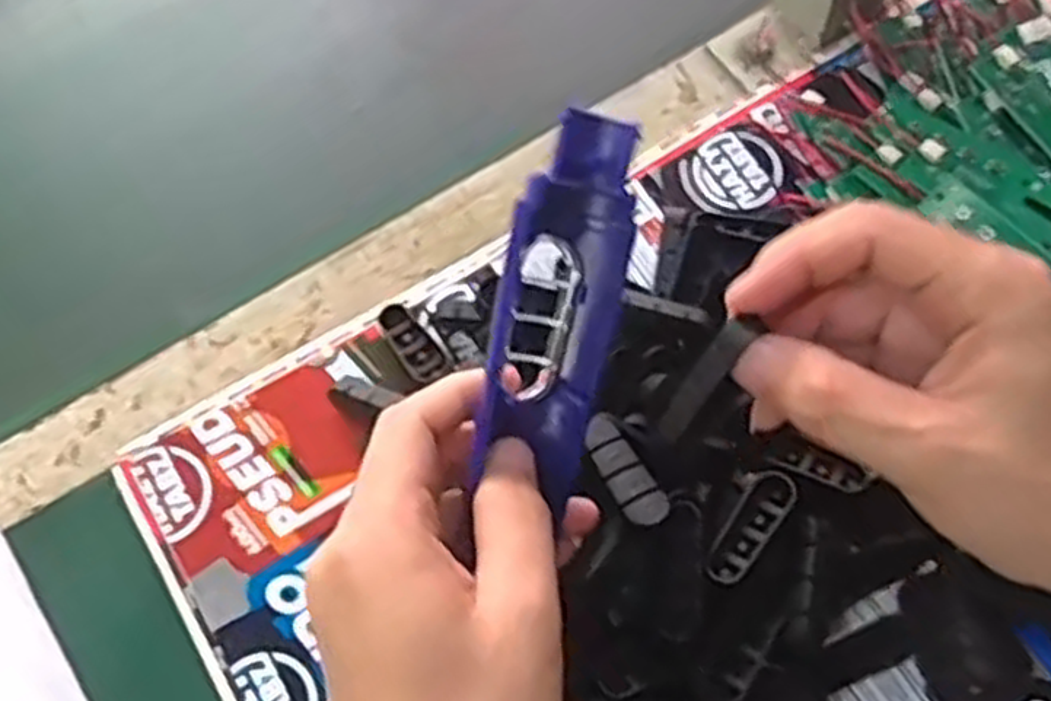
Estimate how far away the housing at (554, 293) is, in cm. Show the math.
Endpoints: (633, 123), (546, 503)
Real size ≈ 11.7 cm
Size in pixels = sqrt((633 - 546)^2 + (503 - 123)^2) = 390 px
Focal length ≈ 1030 px
Distance from the camera = focal length * real size / size in pixels = 1030 * 11.7 / 390 = 30.9 cm
